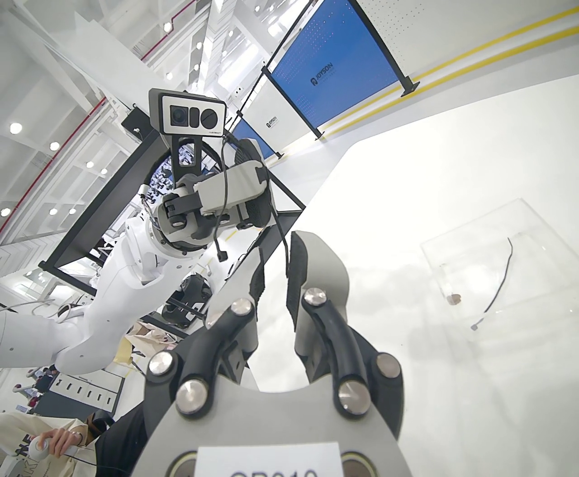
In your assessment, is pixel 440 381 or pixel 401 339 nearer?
pixel 440 381

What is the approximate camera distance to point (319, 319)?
0.075 meters

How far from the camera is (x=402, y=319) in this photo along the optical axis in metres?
0.245

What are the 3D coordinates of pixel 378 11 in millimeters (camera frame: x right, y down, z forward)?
(665, -1560, 1406)

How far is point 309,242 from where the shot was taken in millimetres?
103

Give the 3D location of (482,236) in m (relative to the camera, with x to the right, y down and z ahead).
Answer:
(0.219, 0.000, 0.232)

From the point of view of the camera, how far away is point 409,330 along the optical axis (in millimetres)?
234

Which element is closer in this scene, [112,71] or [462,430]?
[462,430]

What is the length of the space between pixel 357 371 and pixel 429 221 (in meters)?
0.298

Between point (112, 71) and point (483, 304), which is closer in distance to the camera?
point (483, 304)

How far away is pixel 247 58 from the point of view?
4.273m

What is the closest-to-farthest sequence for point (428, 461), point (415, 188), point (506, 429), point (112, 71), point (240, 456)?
point (240, 456)
point (506, 429)
point (428, 461)
point (415, 188)
point (112, 71)

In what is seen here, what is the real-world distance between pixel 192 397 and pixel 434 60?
2.337 m

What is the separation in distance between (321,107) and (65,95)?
11.445 ft

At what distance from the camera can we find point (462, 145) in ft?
1.066

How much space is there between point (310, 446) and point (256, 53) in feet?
18.515

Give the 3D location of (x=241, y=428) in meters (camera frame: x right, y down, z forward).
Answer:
(-0.010, 0.045, 0.051)

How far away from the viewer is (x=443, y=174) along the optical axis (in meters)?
0.323

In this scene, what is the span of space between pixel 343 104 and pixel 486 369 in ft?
8.016

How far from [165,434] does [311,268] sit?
0.064 meters

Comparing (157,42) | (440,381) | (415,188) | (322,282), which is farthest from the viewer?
(157,42)

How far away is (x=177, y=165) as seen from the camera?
0.225 m

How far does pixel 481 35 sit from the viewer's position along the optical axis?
4.146 ft
